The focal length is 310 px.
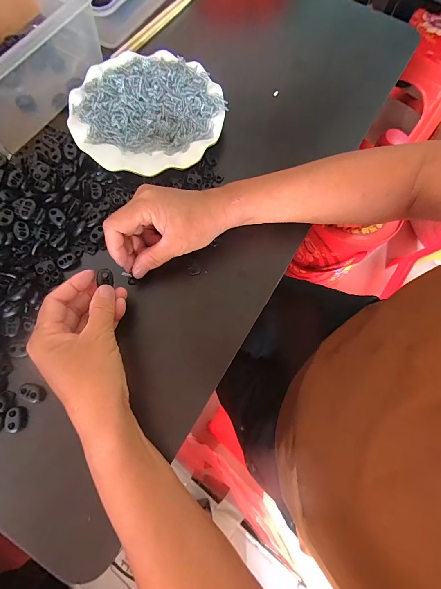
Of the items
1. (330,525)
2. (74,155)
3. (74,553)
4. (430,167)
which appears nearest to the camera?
(330,525)

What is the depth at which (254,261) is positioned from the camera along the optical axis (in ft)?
1.126

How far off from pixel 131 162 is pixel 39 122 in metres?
0.155

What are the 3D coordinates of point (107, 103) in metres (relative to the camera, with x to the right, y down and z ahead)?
(-0.139, -0.234, 0.379)

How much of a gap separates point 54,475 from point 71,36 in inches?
21.74

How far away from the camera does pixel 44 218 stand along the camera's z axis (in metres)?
0.330

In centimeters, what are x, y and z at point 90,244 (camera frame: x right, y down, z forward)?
(-14.3, -5.5, 33.9)

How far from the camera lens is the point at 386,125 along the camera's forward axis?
4.428ft

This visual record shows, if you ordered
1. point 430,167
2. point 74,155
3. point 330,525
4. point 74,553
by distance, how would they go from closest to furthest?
point 330,525, point 74,553, point 430,167, point 74,155

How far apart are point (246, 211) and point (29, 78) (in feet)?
1.207

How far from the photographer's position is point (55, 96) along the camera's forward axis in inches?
15.97

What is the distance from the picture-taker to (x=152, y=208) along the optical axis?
10.90 inches

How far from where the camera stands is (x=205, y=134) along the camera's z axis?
37.1 centimetres

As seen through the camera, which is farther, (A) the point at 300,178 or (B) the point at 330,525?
(A) the point at 300,178

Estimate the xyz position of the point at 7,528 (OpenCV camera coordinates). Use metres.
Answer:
(-0.179, 0.196, 0.258)

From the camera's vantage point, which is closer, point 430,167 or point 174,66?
point 430,167

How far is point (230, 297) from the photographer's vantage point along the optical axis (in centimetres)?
34.1

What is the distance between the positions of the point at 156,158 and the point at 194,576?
1.307ft

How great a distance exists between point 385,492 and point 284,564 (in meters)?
0.438

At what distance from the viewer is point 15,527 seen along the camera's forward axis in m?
0.259

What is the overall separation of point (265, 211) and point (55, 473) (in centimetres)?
31.8

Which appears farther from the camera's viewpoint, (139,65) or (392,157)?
(139,65)

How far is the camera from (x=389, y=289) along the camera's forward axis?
1.050 metres
